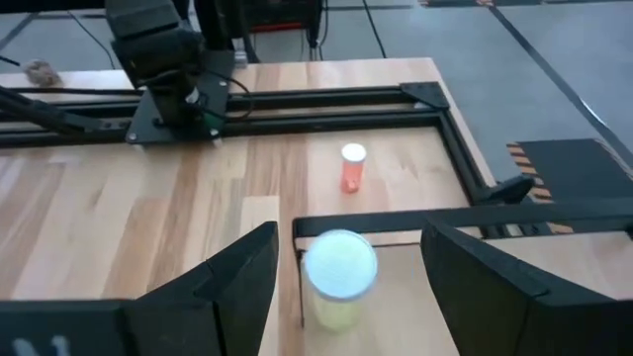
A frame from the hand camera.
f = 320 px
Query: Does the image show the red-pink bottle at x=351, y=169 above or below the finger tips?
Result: In the image, the red-pink bottle at x=351, y=169 is above the finger tips.
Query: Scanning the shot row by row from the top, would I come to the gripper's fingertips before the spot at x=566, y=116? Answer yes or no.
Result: No.
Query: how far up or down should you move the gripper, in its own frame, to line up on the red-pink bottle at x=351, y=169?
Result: Shift 6.0 centimetres down.
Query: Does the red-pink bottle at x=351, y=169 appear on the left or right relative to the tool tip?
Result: Confirmed: right.
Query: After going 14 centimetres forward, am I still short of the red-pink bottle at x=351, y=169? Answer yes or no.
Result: yes
